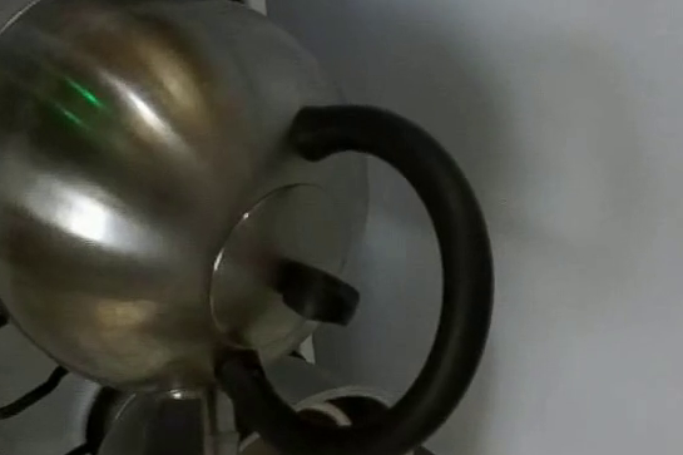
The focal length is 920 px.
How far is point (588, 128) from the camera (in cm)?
51.4
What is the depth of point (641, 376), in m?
0.581
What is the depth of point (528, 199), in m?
0.576
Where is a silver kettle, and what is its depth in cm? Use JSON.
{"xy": [151, 192], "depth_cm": 36.3}
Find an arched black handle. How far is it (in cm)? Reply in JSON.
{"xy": [335, 129], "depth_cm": 36.9}
